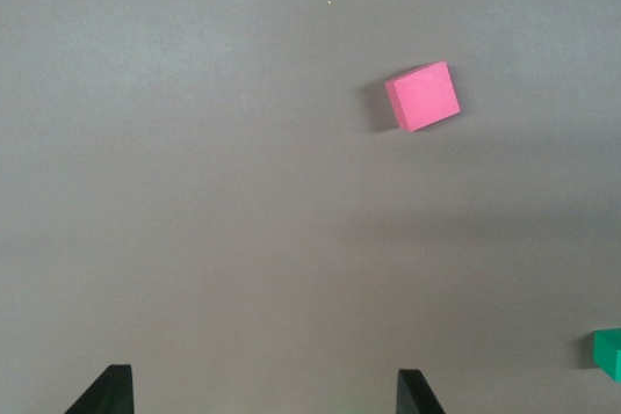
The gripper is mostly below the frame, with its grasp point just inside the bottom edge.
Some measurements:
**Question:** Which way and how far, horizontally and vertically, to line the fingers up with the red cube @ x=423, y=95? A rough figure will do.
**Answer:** 15 centimeters to the right; 17 centimeters up

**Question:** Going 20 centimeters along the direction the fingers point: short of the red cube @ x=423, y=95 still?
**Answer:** yes

